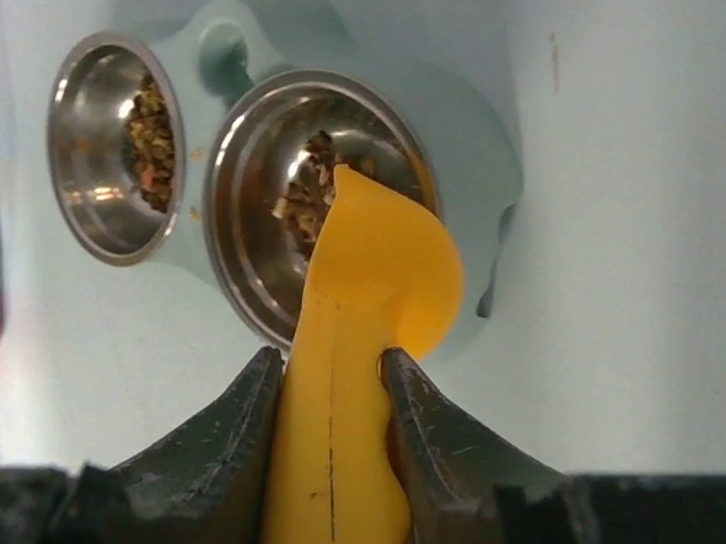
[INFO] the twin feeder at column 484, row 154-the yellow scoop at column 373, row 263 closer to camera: The yellow scoop
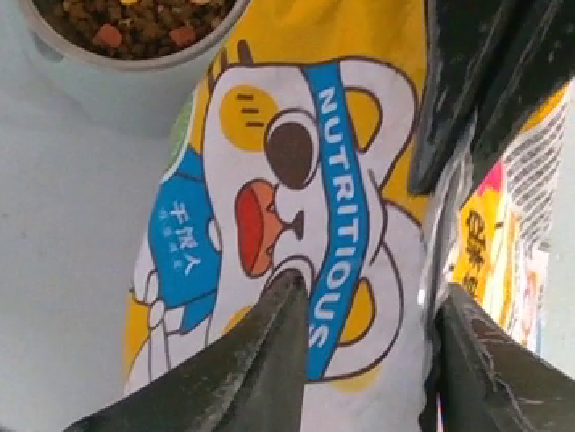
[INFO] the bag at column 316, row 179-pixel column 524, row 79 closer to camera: Pixel column 524, row 79
